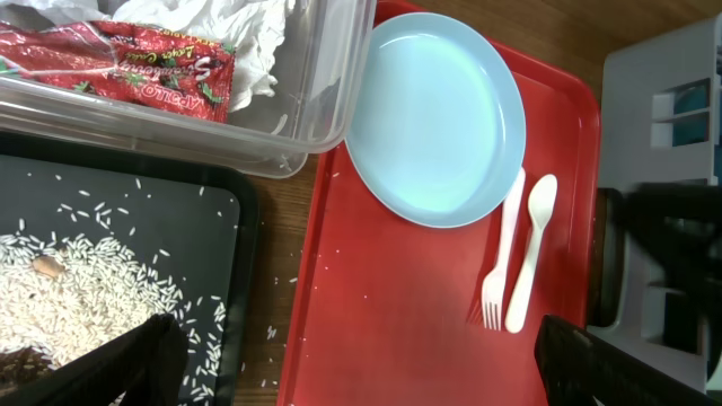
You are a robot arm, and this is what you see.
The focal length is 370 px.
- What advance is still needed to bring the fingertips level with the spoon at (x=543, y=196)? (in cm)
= 25.8
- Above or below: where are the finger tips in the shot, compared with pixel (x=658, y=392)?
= above
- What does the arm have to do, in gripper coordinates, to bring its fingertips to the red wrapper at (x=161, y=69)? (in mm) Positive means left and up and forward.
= 121, 49, 163
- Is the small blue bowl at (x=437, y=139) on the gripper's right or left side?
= right
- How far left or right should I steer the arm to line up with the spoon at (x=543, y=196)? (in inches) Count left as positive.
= -7.1
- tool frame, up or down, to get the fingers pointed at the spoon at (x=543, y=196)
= down
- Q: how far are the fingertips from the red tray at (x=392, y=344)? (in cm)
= 22.8
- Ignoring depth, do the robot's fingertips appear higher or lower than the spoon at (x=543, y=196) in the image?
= lower
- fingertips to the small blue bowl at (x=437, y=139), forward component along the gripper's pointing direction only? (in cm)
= 25.1
